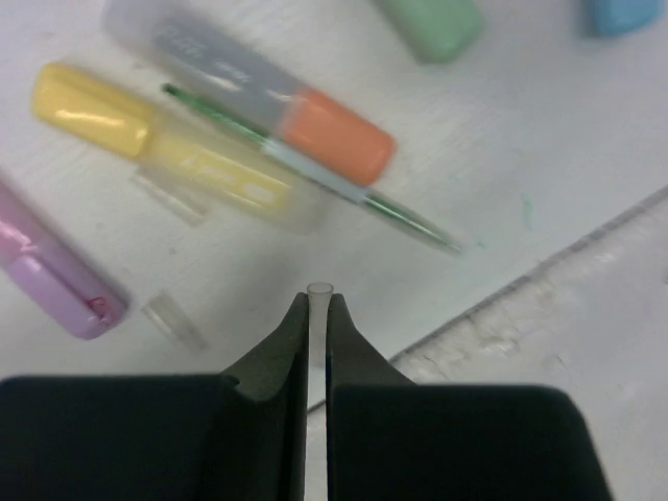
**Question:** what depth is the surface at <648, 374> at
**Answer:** about 0.219 m

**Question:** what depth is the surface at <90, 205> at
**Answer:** about 0.172 m

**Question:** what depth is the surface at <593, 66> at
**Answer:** about 0.173 m

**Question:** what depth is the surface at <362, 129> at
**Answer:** about 0.157 m

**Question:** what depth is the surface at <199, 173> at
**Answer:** about 0.160 m

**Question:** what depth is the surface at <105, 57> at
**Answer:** about 0.156 m

